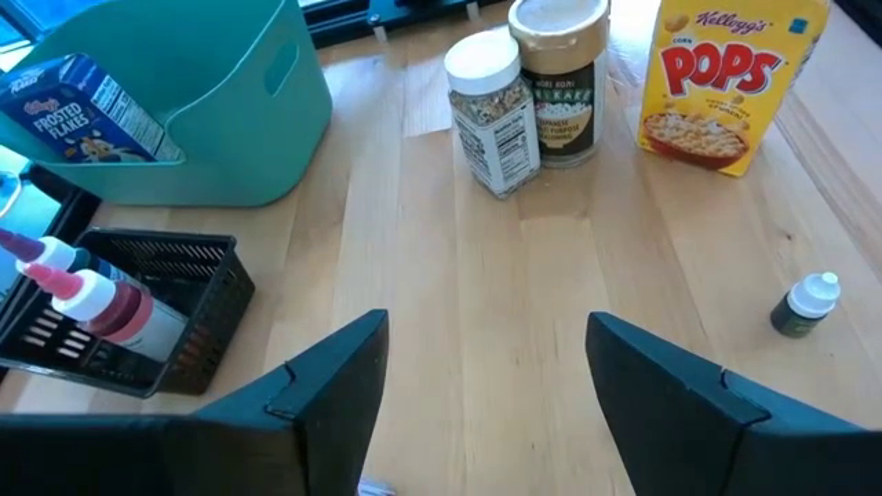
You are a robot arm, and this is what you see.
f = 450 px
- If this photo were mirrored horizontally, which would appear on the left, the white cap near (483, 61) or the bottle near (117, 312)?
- the white cap
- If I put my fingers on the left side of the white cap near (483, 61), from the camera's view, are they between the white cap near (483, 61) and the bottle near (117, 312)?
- yes
